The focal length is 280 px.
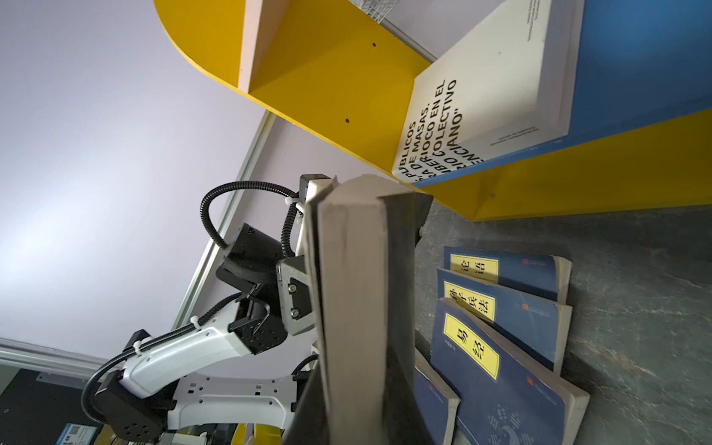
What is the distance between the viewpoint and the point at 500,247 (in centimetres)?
43.1

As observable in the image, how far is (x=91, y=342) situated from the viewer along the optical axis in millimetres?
699

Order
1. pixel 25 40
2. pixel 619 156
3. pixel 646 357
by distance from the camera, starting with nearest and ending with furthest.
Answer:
1. pixel 646 357
2. pixel 619 156
3. pixel 25 40

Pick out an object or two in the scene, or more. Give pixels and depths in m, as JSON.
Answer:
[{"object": "thick white book", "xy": [493, 80], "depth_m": 0.270}]

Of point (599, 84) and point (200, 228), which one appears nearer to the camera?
point (599, 84)

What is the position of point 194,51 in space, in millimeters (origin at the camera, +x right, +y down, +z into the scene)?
(-185, -184, 312)

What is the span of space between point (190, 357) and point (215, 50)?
1.246 ft

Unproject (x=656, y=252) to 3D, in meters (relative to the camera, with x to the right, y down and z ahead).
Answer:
(0.286, 0.026, 0.272)

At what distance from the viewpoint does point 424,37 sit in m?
0.711

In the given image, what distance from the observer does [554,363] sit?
300mm

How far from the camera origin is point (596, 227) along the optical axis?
324 millimetres

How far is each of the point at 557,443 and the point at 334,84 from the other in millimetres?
442

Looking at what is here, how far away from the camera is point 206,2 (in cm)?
31.7

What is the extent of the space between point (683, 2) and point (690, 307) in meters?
0.223

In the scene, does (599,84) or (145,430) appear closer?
(599,84)

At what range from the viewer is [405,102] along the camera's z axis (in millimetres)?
432

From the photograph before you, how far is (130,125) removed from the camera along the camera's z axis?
0.627 metres

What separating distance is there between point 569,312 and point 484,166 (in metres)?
0.170
